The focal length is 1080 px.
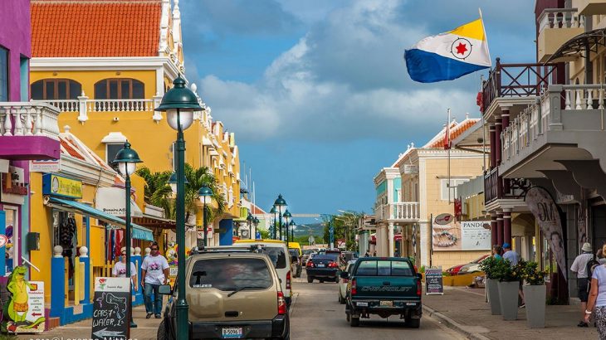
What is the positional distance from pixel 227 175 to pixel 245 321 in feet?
206

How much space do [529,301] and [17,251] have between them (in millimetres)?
11335

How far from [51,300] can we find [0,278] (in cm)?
287

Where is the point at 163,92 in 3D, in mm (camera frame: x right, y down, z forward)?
(-7754, -4302, 59875)

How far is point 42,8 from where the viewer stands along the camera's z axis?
208 feet

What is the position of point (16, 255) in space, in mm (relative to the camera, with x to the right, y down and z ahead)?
(-6373, 1909, 24000)

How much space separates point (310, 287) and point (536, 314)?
30449 mm

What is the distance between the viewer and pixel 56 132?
21734 mm

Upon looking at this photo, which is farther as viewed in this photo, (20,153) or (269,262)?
(20,153)

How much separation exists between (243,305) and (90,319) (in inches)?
424

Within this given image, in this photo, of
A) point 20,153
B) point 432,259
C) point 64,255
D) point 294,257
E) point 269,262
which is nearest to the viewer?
point 269,262

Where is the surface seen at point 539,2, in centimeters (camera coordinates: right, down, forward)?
(804, -572, 3675)

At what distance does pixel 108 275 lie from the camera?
32406 mm

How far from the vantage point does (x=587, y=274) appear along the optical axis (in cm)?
2453

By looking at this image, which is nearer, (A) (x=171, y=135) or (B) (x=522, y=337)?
(B) (x=522, y=337)

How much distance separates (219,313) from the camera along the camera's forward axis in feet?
53.9

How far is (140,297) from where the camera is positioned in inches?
1315

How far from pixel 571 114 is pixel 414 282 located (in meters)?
5.47

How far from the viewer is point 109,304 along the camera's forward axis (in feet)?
59.8

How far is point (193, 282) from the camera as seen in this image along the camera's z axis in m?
16.8

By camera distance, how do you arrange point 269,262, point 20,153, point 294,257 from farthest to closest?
point 294,257, point 20,153, point 269,262

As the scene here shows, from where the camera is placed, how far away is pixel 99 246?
34.3 m

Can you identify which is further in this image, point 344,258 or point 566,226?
point 344,258
